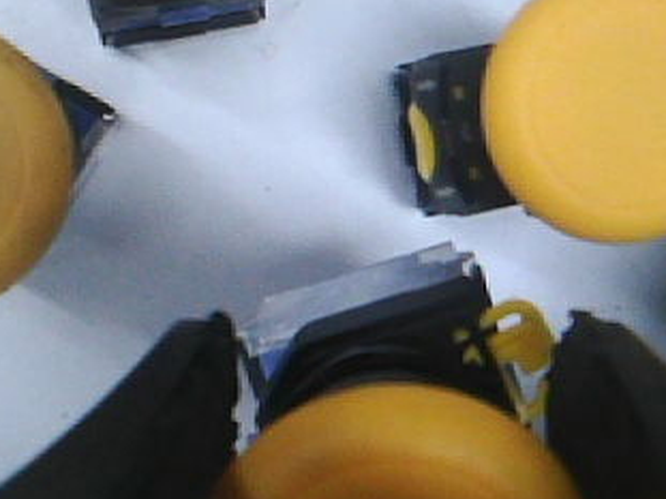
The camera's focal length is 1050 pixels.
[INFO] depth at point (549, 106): 137 millimeters
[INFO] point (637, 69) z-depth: 138 millimeters
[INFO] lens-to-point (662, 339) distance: 223 millimeters
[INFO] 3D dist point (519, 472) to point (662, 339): 133 millimeters
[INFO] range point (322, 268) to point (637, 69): 90 millimeters
